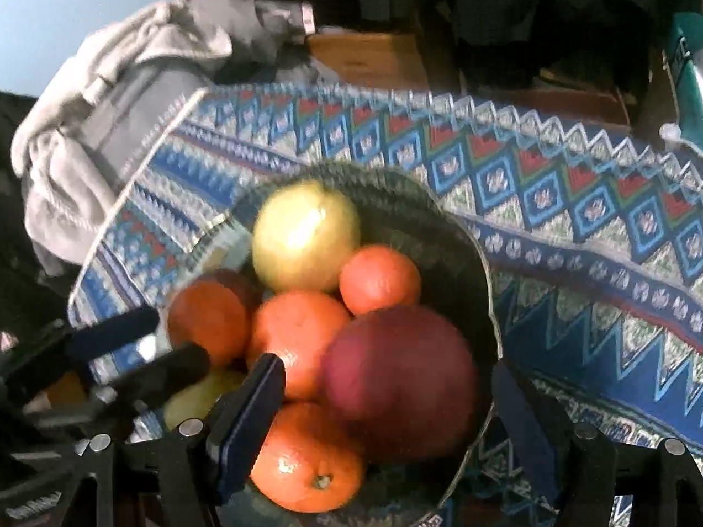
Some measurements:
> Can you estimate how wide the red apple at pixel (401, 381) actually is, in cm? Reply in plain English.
The width across the red apple at pixel (401, 381) works out to 5.7 centimeters.
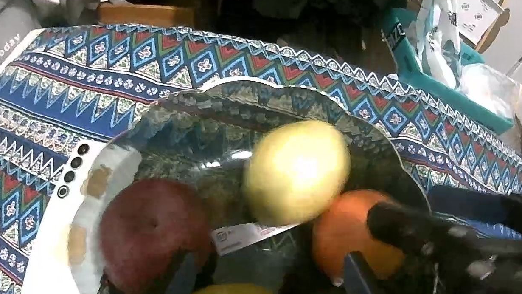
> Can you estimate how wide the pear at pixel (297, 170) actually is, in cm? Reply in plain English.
The width across the pear at pixel (297, 170) works out to 7.3 centimeters.
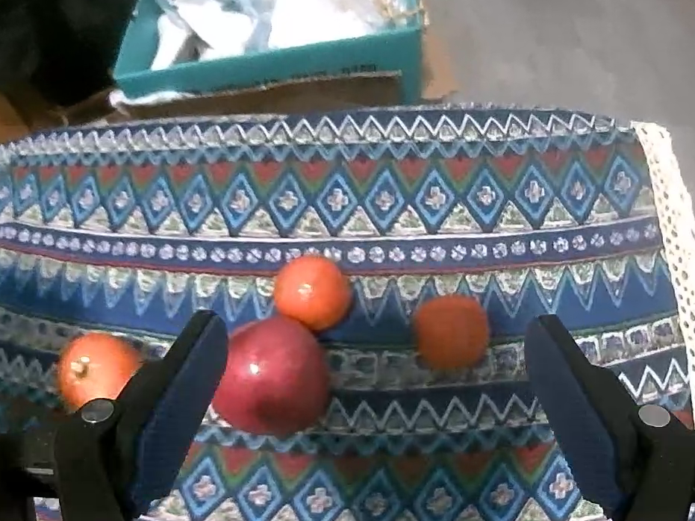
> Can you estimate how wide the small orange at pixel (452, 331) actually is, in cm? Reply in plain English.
The width across the small orange at pixel (452, 331) works out to 4.3 centimeters.
